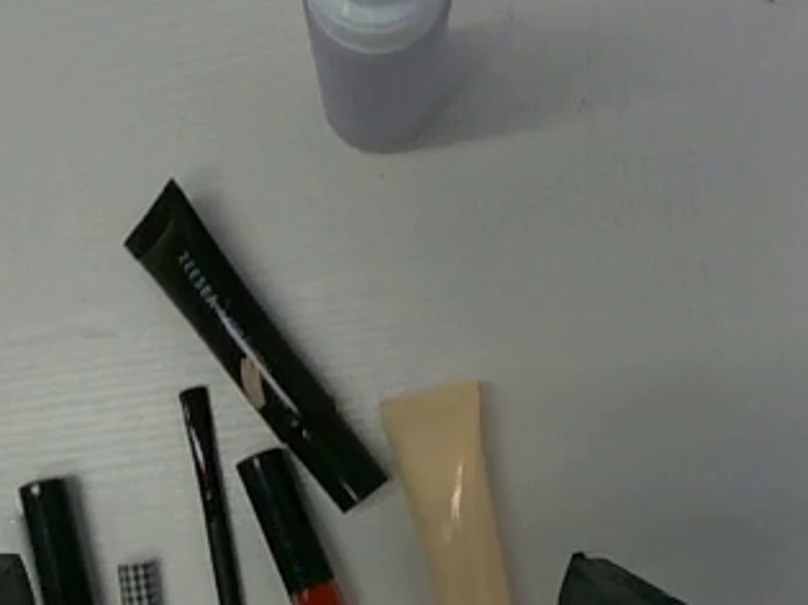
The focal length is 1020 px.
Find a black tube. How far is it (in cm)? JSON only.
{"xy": [175, 247], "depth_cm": 26.7}
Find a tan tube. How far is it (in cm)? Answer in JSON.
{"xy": [432, 426], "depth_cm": 26.3}
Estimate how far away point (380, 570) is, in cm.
27.4
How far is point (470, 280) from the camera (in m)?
0.270
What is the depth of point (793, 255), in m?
0.259
